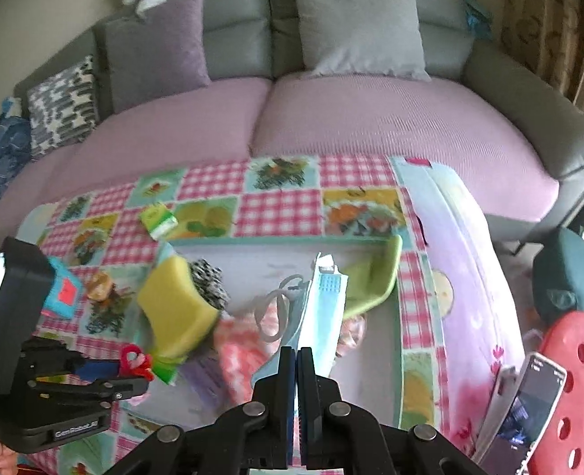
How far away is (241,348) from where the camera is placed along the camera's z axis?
21.7 cm

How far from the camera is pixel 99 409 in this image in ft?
0.37

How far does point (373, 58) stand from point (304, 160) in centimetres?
50.9

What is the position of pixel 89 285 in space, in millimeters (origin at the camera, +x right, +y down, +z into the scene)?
(-329, 63, 354)

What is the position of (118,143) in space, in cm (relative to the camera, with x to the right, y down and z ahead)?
(-51.0, -30.3, 67.1)

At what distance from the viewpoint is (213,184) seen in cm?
46.2

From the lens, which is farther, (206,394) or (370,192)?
(370,192)

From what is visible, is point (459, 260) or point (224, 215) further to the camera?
point (224, 215)

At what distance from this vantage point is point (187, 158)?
0.56m

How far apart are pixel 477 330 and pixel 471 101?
726 mm

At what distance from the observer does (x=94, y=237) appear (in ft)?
1.42

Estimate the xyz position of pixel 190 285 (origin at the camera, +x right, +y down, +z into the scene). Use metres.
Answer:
(-0.106, 0.047, 0.268)

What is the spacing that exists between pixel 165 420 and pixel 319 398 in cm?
26.3

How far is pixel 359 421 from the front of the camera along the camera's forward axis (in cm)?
6.5

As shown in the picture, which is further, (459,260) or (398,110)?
(398,110)

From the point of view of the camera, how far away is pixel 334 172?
0.44 meters

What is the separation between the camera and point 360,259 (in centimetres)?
32.2

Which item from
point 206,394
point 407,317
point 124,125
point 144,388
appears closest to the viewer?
point 144,388

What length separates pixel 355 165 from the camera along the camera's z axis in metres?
0.45

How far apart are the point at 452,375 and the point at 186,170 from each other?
1.771ft

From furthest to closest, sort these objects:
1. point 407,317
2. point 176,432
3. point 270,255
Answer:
point 270,255
point 407,317
point 176,432

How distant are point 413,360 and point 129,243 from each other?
0.45 m

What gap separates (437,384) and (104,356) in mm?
419
